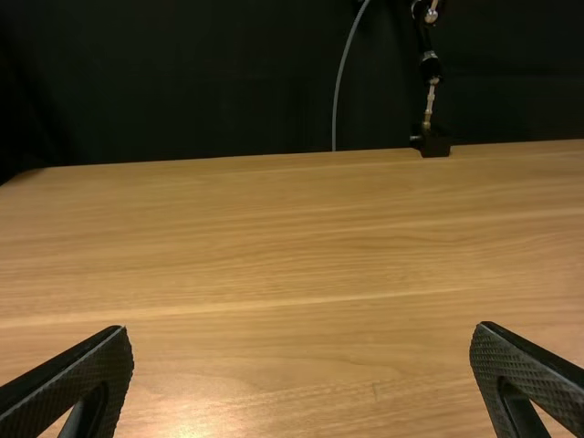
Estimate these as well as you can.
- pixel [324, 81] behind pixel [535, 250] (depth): 283 millimetres.
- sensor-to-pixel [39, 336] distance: 283 millimetres.
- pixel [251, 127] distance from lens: 678 millimetres.
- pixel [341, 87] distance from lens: 650 millimetres.
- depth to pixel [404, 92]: 659 millimetres.
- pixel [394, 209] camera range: 440 millimetres.
